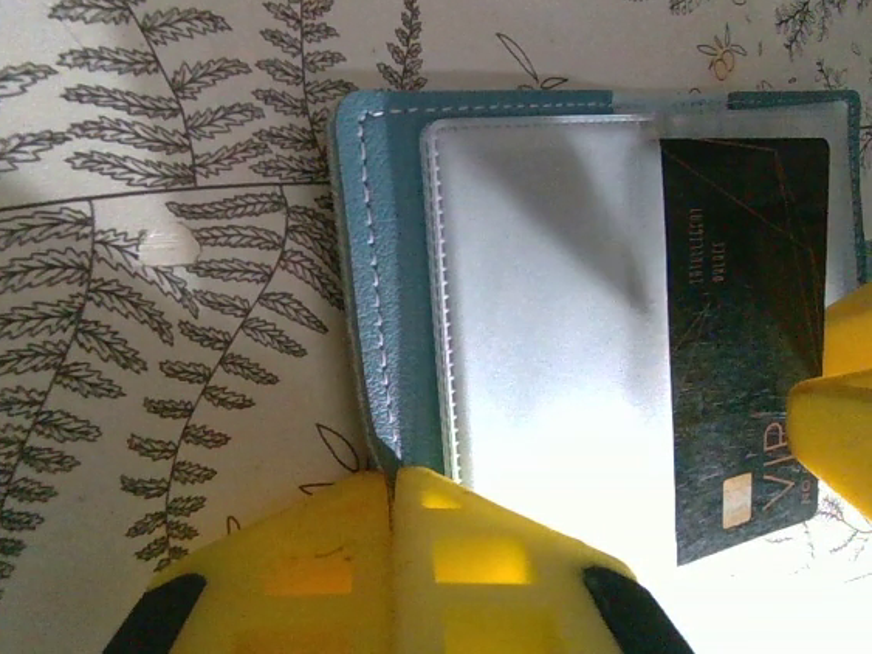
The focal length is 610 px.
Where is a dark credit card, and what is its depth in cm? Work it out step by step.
Location: (745, 200)
Edge pixels: (744, 140), (744, 540)
Apparent size = 540 - 140 = 400 px
Real size: about 8.6 cm
Distance from the camera = focal length * real size / apparent size = 610 * 8.6 / 400 = 13.1 cm
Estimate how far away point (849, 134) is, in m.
0.161
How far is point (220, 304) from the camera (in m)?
0.083
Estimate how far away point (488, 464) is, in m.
0.099
